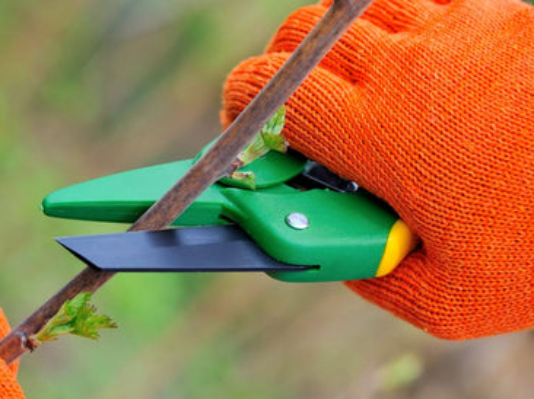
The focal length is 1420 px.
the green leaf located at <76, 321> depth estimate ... 38.6 centimeters
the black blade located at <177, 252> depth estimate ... 39.3 centimeters
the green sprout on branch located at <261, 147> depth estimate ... 39.2 centimeters
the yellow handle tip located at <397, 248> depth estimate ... 42.1 centimeters
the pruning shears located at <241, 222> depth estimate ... 41.5 centimeters
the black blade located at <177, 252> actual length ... 7.1 centimeters
